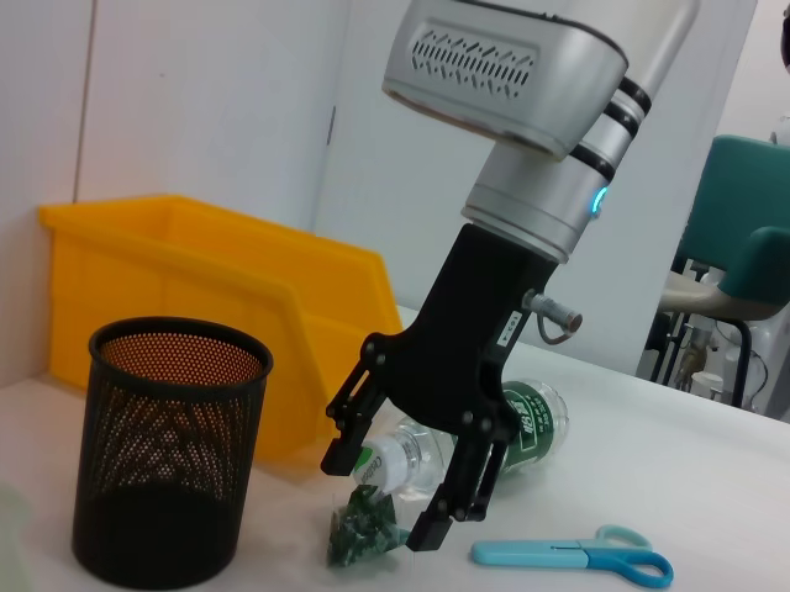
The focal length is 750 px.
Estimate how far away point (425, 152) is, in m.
0.844
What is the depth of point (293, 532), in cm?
40.7
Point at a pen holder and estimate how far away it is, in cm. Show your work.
Pixel: (167, 450)
Opposite edges: (82, 446), (251, 462)
Size in the image = sqrt((251 - 82)^2 + (462 - 446)^2) = 170 px
Actual size ≈ 7.5 cm
Depth = focal length * actual size / size in the image = 750 * 7.5 / 170 = 33.1 cm
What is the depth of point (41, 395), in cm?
49.2
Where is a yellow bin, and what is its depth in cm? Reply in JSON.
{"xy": [209, 297], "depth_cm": 44.8}
